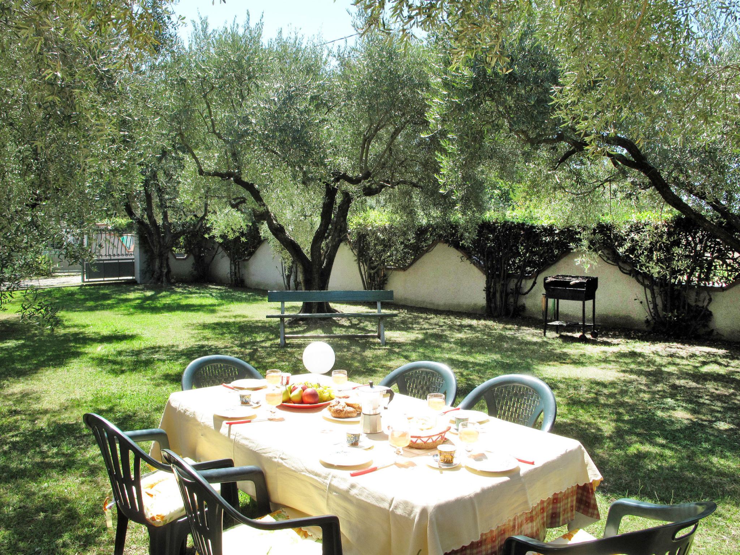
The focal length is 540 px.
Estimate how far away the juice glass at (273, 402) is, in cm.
304.3
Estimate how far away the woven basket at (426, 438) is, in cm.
250.6
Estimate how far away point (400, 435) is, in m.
2.443
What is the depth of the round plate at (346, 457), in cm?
234.8
